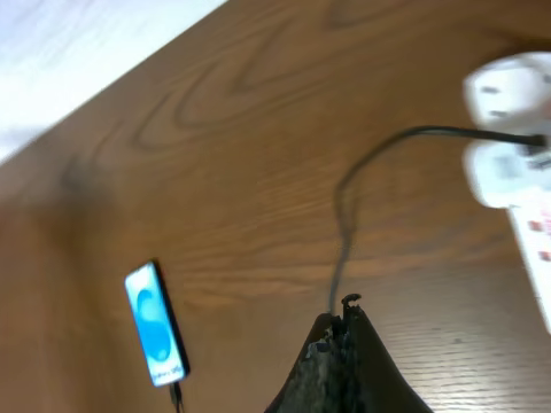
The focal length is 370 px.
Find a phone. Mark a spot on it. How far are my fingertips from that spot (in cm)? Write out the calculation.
Where the fingertips would meet: pixel (326, 341), depth: about 9.5 cm
Phone: pixel (163, 349), depth: about 49.3 cm
Ahead = object depth - fingertip depth = 49.3 - 9.5 = 39.8 cm
Right of the fingertips: about -21.8 cm
Down from the fingertips: about 15.8 cm
Straight-line distance = sqrt(ahead^2 + right^2 + down^2) = sqrt(39.8^2 + (-21.8)^2 + 15.8^2) = 48.1 cm
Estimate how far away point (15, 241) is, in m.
0.705
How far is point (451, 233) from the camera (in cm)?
32.0
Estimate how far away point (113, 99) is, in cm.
54.7
